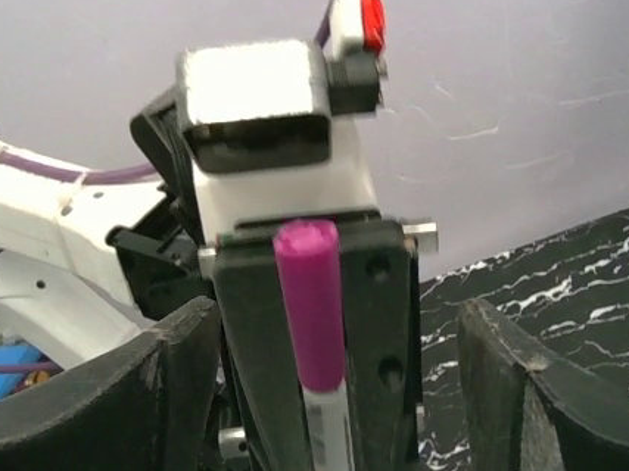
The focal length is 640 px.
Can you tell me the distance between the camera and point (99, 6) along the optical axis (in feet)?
2.15

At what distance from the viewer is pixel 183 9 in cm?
65.4

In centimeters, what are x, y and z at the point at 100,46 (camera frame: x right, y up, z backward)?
(-21.7, 19.4, -67.5)

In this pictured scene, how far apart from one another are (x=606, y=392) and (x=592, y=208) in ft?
2.37

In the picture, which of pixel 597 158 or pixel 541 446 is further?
pixel 597 158

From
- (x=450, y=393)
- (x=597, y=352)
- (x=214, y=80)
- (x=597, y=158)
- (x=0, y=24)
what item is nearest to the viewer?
(x=214, y=80)

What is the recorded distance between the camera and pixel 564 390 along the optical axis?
0.09 m

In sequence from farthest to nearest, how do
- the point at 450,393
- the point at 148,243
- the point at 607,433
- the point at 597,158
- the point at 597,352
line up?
the point at 597,158
the point at 450,393
the point at 597,352
the point at 148,243
the point at 607,433

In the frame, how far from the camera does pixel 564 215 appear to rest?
752 mm

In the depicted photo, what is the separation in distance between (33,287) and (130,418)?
16.81 inches

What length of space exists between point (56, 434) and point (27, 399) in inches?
0.75

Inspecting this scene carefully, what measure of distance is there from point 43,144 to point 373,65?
634 millimetres

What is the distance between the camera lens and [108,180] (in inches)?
15.10

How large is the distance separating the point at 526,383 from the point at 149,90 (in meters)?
0.67

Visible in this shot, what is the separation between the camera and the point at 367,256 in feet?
0.64

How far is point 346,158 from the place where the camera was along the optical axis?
201mm

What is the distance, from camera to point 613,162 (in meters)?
0.73

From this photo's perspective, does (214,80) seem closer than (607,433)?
No

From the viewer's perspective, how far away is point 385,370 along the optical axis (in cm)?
19.6

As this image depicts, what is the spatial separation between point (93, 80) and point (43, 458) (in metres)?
0.68

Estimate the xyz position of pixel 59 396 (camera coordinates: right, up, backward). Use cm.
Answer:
(-3.4, -2.2, -8.9)

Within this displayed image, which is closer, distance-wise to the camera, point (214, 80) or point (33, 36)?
point (214, 80)

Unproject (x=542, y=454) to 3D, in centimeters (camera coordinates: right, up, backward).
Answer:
(2.9, -2.8, -7.9)
